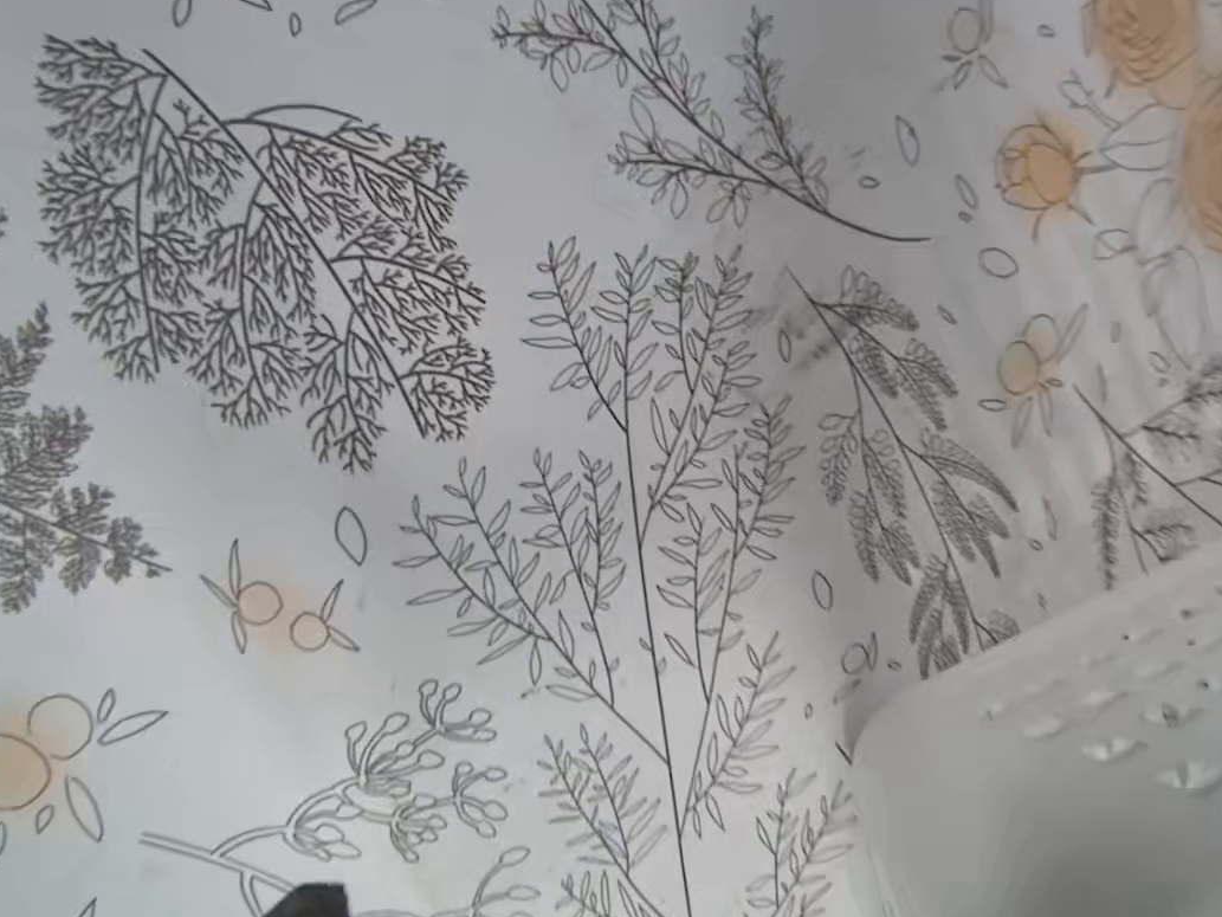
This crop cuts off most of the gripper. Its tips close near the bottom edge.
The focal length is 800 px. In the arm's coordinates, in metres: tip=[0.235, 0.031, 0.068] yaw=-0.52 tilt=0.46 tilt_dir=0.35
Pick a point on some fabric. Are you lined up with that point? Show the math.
Fabric: at (386, 281)
Where the gripper would land: (591, 703)
Error right in the image ~ -0.034 m
Error up in the image ~ 0.073 m
Image right, in the arm's axes = (cos(yaw), sin(yaw)) = (cos(-0.52), sin(-0.52)) = (0.868, -0.497)
Image up, in the arm's axes = (-sin(yaw), cos(yaw)) = (0.497, 0.868)
Move = error right * image right + error up * image up = -0.034 * (0.868, -0.497) + 0.073 * (0.497, 0.868) = (0.007, 0.080) m
Target = tip + move = (0.235, 0.031) + (0.007, 0.080) = (0.242, 0.111) m
Length of the move = sqrt(0.007**2 + 0.080**2) = 0.080 m
Lined up (within 0.02 m)? 0.080 >= 0.02, so no
